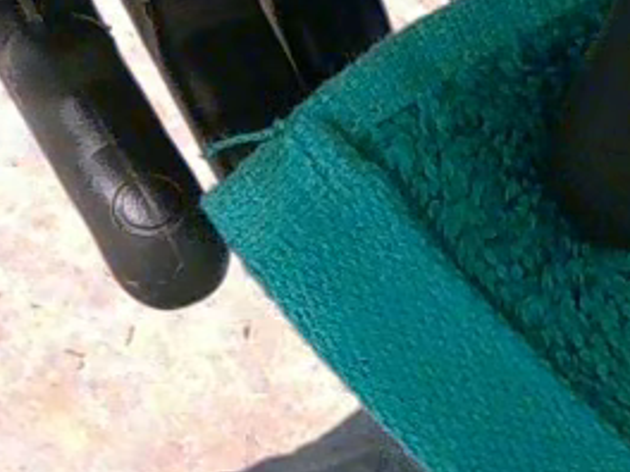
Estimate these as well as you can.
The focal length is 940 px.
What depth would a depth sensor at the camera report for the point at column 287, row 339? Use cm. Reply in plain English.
Somewhere near 55.8 centimetres.
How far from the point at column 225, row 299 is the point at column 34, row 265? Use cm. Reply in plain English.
10.6 centimetres or so.
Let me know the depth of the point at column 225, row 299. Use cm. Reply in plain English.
The point at column 225, row 299 sits about 55.4 centimetres away.
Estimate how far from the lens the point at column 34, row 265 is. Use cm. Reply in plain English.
Estimated at 54.0 centimetres.
